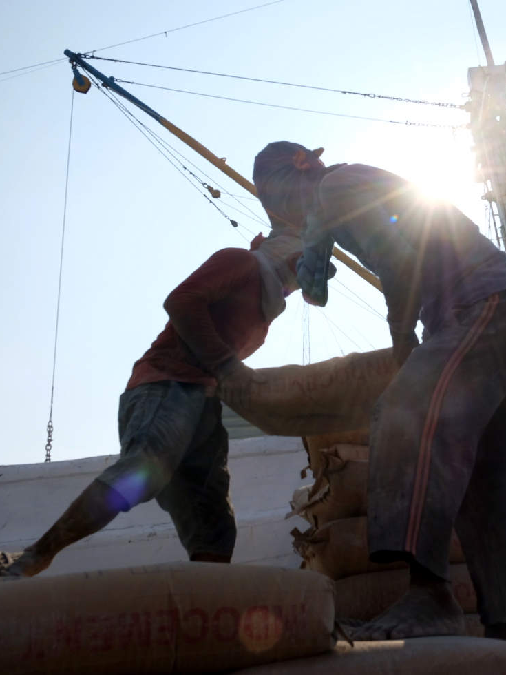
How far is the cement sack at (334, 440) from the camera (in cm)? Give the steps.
Opposite edges: (304, 446), (368, 434)
Real size ≈ 26.8 cm
Size in pixels = √((368 − 304)² + (446 − 434)²) = 65 px
Focal length ≈ 820 px
Distance = focal length × real size / size in pixels = 820 × 26.8 / 65 = 338.1 cm
